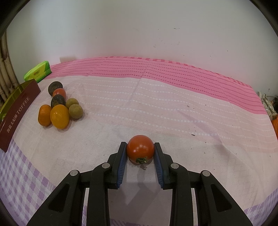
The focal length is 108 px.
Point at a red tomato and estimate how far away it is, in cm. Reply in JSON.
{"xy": [140, 148], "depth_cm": 10.2}
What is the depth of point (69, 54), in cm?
35.0
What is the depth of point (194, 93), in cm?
20.6
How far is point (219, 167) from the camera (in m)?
0.104
